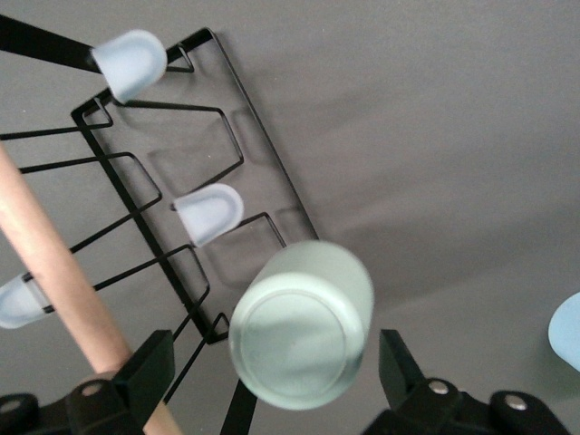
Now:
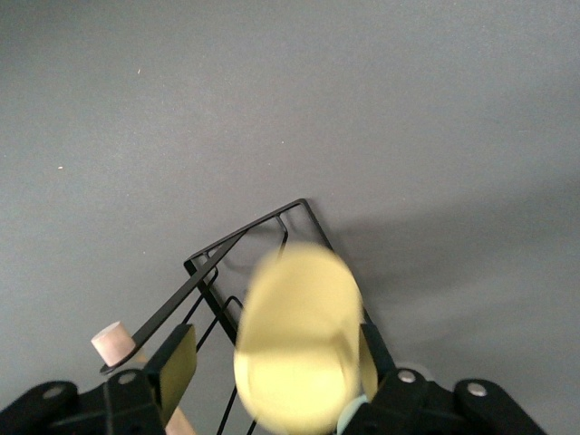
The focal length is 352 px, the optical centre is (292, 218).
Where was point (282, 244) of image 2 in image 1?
[189, 89]
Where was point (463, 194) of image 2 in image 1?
[385, 22]
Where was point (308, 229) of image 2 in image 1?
[218, 71]
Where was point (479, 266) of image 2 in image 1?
[405, 110]
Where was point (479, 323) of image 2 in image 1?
[408, 181]
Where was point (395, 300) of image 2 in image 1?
[318, 156]
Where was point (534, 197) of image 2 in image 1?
[457, 25]
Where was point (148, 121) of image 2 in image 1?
out of view
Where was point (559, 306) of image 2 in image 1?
[487, 155]
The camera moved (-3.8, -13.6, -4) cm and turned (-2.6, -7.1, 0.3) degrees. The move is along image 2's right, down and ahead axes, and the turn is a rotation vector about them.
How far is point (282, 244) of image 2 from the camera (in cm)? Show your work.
Same point in image 1: (189, 89)
Lens distortion: small
Without the rotation = (189, 89) rotated by (2.6, 7.1, -0.3) degrees = (233, 75)
Disparity in y = 75 - 244 = -169 px
Pixels from centre = 75 - 218 = -143 px
Depth = (focal length * move down - pixels from centre * move ahead) / disparity = (352 * (-13.6) - (-143) * (-4)) / (-169) = (-4787.2 - 572) / (-169) = -5359.2 / (-169) = 31.7 cm
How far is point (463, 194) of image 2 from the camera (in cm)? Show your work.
Same point in image 1: (385, 22)
Lens distortion: small
Without the rotation = (385, 22) rotated by (2.6, 7.1, -0.3) degrees = (436, -9)
Disparity in y = -9 - 194 = -203 px
Pixels from centre = -9 - 218 = -227 px
Depth = (focal length * move down - pixels from centre * move ahead) / disparity = (352 * (-13.6) - (-227) * (-4)) / (-203) = (-4787.2 - 908) / (-203) = -5695.2 / (-203) = 28.1 cm
